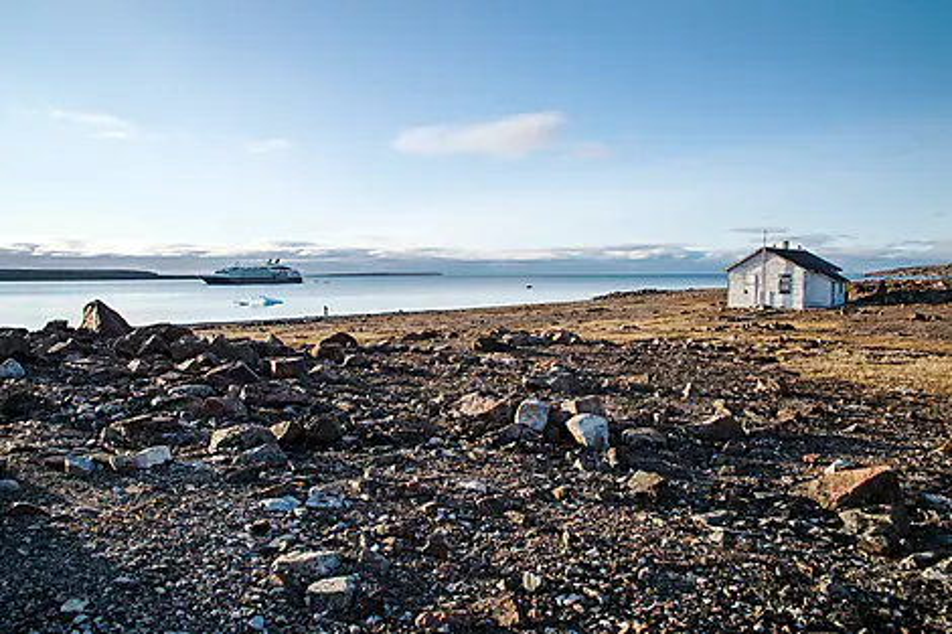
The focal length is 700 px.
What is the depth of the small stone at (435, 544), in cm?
521.9
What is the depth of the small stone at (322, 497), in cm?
619.7
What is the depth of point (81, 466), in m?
6.81
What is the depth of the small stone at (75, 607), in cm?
425.8
